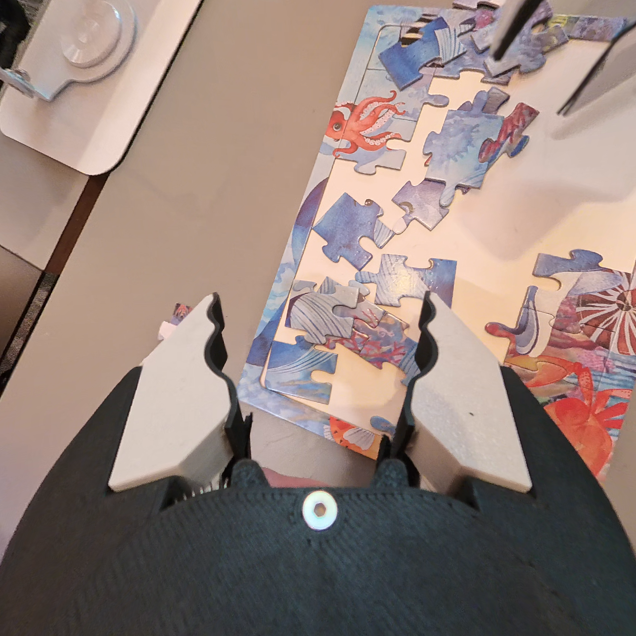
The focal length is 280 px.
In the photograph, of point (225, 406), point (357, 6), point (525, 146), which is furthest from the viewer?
point (357, 6)

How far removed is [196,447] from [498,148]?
0.226 m

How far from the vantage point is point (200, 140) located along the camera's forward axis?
0.739 ft

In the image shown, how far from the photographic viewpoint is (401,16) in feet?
0.645

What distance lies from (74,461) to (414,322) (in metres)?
0.165

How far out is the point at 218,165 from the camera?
0.719 feet

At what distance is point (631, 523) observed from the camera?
5.52 inches

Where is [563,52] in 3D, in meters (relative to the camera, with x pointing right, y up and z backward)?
(0.155, 0.166, -0.171)

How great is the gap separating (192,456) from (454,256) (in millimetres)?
175

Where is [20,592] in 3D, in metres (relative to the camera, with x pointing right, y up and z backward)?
(-0.046, -0.043, -0.044)

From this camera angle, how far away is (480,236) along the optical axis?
0.564ft

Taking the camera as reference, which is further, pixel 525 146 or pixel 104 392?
pixel 104 392

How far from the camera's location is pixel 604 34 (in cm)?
16.6

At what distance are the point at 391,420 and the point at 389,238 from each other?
0.118 meters

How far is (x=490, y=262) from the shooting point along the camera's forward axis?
0.555ft

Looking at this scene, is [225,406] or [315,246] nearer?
[225,406]

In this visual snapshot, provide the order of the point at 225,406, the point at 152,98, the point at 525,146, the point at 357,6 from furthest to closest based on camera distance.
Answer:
the point at 152,98 > the point at 357,6 > the point at 525,146 > the point at 225,406

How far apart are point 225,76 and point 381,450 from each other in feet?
1.001

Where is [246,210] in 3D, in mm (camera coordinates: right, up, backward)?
(-53, 81, -210)

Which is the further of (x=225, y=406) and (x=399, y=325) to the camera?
(x=399, y=325)

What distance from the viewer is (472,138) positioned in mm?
177

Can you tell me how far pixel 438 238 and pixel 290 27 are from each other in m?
0.205

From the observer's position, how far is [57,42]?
0.265 metres
